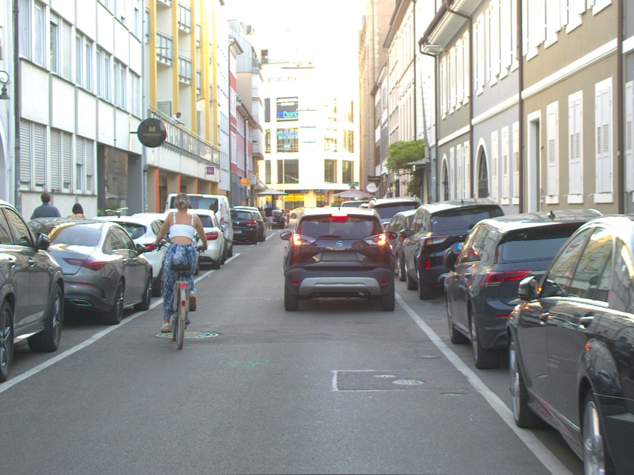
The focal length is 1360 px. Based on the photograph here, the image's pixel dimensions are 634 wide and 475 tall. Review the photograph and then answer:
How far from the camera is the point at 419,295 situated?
24.7m

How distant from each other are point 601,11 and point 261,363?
14.4 meters

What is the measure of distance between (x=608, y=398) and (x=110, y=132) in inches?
1353

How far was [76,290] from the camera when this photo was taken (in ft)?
58.8

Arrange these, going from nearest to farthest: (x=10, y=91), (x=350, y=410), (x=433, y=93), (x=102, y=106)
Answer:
(x=350, y=410) → (x=10, y=91) → (x=102, y=106) → (x=433, y=93)

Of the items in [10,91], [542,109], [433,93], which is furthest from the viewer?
[433,93]

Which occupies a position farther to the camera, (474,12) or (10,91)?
(474,12)

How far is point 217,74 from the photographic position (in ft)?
260

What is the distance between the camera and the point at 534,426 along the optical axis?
30.8 feet

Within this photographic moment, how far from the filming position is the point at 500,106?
40.9m

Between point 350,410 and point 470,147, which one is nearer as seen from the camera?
point 350,410

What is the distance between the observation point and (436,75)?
64681mm

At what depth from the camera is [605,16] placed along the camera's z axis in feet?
83.2

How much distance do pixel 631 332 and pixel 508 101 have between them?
1333 inches

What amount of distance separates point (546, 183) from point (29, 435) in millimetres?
24906

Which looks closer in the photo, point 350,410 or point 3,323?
point 350,410

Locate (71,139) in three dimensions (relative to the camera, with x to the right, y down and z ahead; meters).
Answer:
(-6.09, -2.41, 33.77)

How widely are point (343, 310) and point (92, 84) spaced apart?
18332 mm

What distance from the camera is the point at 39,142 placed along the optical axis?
3011 cm

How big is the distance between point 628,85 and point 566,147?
19.4 feet

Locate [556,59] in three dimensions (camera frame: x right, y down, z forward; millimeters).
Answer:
(5471, -4037, 30953)

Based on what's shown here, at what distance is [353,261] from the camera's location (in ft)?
66.4

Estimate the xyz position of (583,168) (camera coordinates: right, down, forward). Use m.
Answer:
(5.43, -1.40, 27.66)
